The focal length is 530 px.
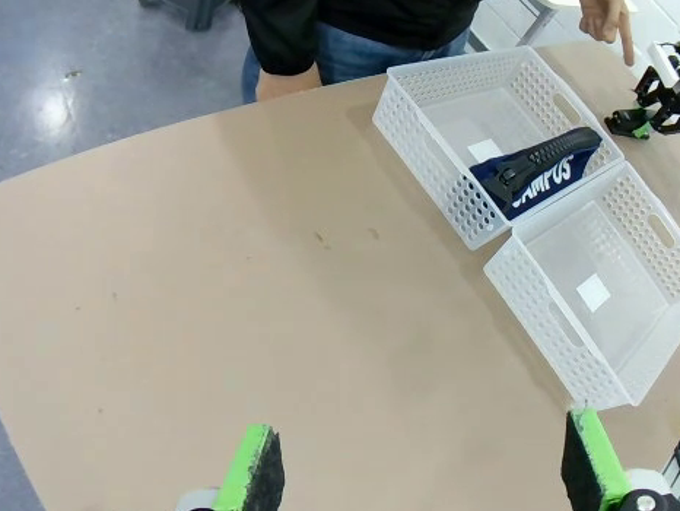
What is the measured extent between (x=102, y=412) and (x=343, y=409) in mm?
191

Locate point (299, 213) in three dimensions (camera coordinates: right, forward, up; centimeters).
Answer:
(-3.8, 49.4, 3.9)

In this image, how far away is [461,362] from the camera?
18.80 inches

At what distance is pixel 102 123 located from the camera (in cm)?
150.8

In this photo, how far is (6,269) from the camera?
37.3 cm

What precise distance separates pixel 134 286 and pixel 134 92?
1415mm

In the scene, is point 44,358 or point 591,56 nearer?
point 44,358

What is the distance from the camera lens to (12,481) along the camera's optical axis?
0.984 m

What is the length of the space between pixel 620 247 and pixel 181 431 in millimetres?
586

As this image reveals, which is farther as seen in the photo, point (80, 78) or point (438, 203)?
point (80, 78)

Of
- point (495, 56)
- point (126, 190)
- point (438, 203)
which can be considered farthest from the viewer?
point (495, 56)

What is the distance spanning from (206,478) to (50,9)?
1.962m

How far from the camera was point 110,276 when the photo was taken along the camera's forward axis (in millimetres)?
404

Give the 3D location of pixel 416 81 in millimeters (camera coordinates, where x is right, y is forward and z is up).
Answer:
(84, 567, 196)

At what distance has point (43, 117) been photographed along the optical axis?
1.442 m

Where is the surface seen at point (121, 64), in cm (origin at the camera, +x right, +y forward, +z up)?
(-76.0, 163.8, 64.9)

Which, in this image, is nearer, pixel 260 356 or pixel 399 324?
pixel 260 356

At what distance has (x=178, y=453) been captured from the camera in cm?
35.9

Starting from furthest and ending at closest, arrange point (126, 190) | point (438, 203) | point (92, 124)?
point (92, 124), point (438, 203), point (126, 190)

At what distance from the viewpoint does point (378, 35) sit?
2.307ft

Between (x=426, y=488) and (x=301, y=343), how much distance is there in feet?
0.528

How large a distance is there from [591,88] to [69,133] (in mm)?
1422

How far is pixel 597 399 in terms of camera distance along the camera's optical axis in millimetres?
466
